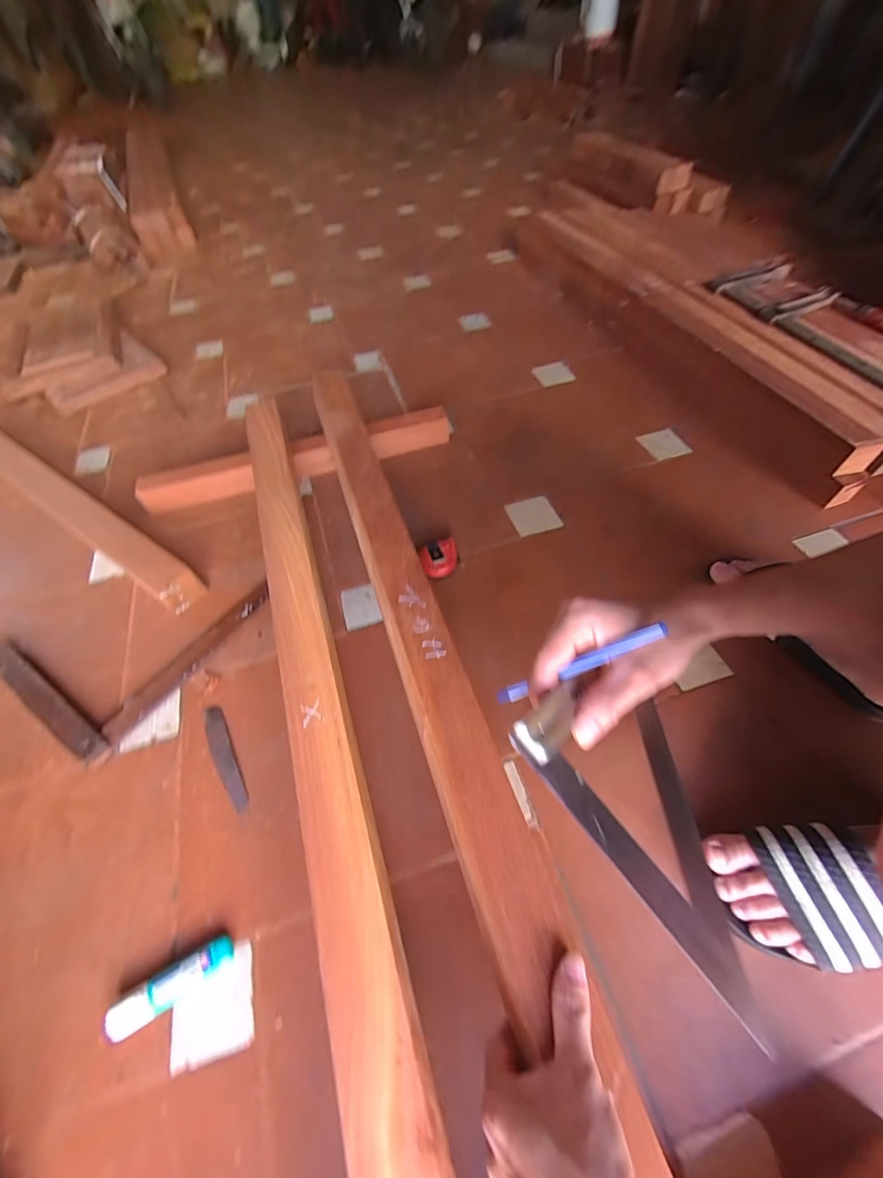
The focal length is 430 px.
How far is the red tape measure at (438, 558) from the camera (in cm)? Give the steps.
Endpoints: (433, 540), (445, 578)
Real span ≈ 6.1 cm
Apparent span = √((445 − 433)² + (578 − 540)²) = 40 px
Depth = focal length × real span ÷ apparent span = 430 × 6.1 ÷ 40 = 65.6 cm
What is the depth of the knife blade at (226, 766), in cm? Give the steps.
Endpoints: (209, 707), (241, 813)
Real span ≈ 13.3 cm
Apparent span = √((241 − 209)² + (813 − 707)²) = 111 px
Depth = focal length × real span ÷ apparent span = 430 × 13.3 ÷ 111 = 51.5 cm
